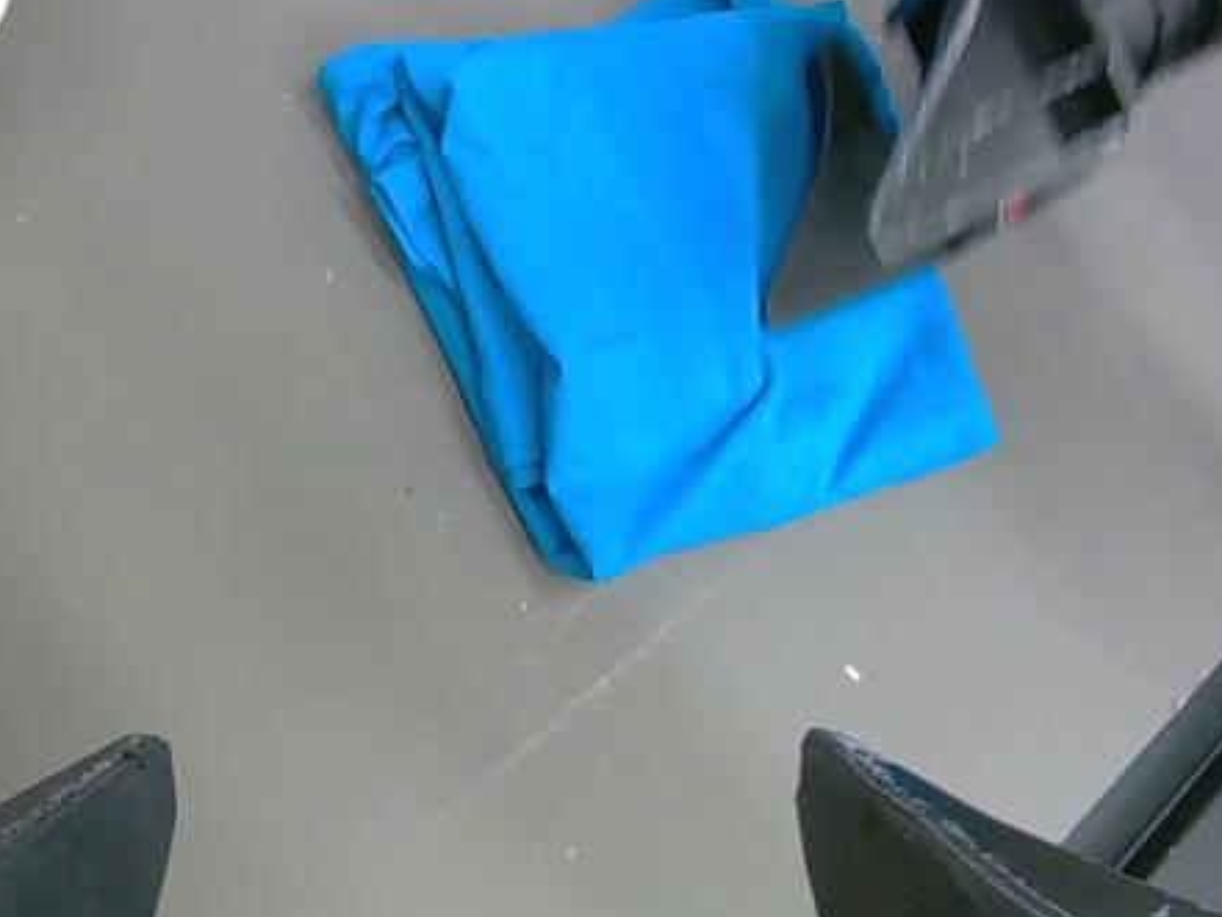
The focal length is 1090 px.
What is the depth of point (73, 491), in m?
0.370
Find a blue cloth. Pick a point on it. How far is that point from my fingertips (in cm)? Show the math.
Where the fingertips would meet: at (481, 762), depth ≈ 14.9 cm
Blue cloth: at (586, 192), depth ≈ 40.3 cm
Ahead = object depth - fingertip depth = 40.3 - 14.9 = 25.4 cm
Right of the fingertips ≈ 4.1 cm
Down from the fingertips ≈ -18.0 cm
Distance = √(ahead² + right² + down²) = √(25.4² + 4.1² + (-18.0)²) = 31.4 cm
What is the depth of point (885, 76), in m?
0.449
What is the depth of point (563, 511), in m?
0.389
